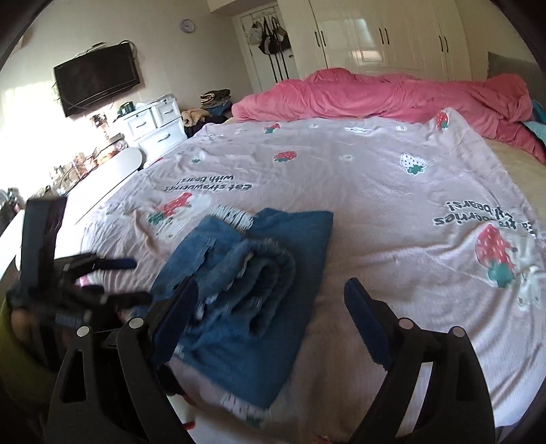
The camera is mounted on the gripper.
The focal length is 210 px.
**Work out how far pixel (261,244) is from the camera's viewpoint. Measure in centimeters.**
It's 20.8 centimeters away.

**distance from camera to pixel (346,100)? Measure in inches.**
It's 27.0 inches away.

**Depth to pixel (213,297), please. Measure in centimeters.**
Somewhere near 16.9 centimeters.

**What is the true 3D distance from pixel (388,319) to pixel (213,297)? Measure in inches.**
~5.6 inches

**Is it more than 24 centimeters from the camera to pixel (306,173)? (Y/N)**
Y.

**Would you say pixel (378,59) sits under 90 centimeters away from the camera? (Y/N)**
N.

